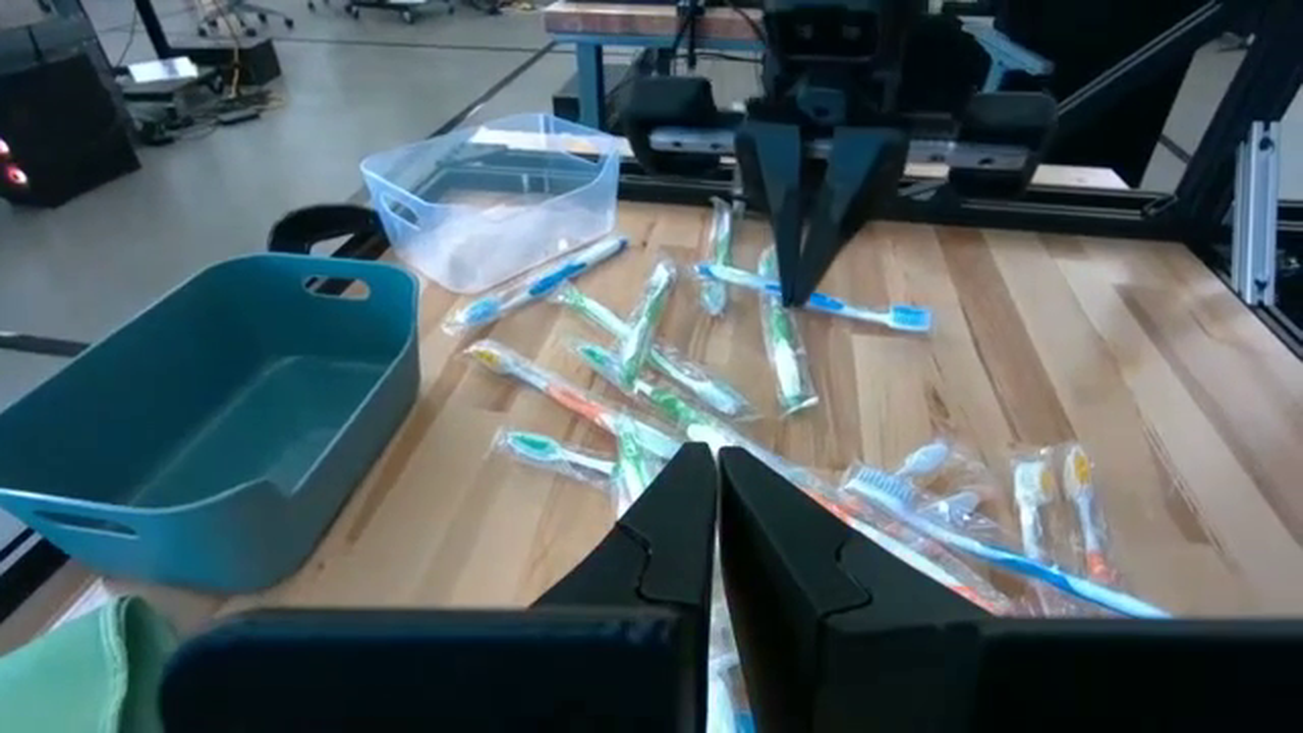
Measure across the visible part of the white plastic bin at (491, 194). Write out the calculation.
Real span: about 20.6 cm
Edge pixels: (388, 235), (618, 166)
Apparent span = sqrt((618 - 388)^2 + (235 - 166)^2) = 240 px
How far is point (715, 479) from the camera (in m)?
0.091
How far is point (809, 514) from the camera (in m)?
0.078
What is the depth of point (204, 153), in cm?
317.7
